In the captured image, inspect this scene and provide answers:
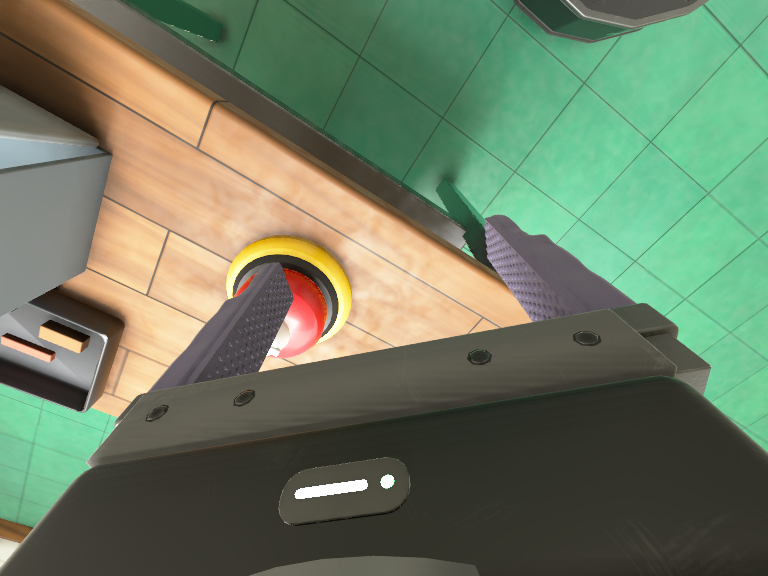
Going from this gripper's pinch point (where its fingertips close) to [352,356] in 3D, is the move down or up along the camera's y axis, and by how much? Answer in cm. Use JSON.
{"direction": "down", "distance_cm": 3.1}

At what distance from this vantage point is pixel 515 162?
1.114 meters

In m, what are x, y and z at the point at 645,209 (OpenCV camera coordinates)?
(0.913, -0.274, 1.181)

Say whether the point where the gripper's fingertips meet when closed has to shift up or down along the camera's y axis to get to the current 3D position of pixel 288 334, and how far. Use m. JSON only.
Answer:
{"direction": "down", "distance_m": 0.061}

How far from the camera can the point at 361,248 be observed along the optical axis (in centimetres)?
38.7

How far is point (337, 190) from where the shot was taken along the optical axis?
35.6 centimetres

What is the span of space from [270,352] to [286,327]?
2.8cm

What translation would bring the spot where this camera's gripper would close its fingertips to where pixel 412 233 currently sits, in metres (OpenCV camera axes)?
(0.032, -0.046, 0.193)

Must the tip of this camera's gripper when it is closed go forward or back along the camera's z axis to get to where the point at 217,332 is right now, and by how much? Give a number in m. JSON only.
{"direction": "back", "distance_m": 0.059}

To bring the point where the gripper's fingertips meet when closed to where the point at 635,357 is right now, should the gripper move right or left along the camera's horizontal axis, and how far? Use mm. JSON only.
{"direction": "right", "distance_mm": 44}

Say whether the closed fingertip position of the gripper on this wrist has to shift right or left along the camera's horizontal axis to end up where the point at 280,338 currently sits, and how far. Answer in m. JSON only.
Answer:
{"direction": "left", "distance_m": 0.100}

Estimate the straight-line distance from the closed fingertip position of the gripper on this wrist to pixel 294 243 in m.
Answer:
0.212

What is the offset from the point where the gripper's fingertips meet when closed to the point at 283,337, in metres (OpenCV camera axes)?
(-0.098, 0.063, 0.145)

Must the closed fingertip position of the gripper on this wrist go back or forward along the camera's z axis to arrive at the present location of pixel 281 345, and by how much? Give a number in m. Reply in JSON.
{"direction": "forward", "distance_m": 0.145}

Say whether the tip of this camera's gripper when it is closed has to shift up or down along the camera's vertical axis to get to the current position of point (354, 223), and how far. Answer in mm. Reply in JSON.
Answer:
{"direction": "up", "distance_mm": 56}

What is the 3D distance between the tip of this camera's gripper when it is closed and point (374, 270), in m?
0.215

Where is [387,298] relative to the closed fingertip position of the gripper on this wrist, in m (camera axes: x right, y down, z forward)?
(0.004, 0.028, 0.232)

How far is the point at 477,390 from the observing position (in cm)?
6.0

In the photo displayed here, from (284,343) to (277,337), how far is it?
14mm

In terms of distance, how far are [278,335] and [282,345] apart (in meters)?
0.013
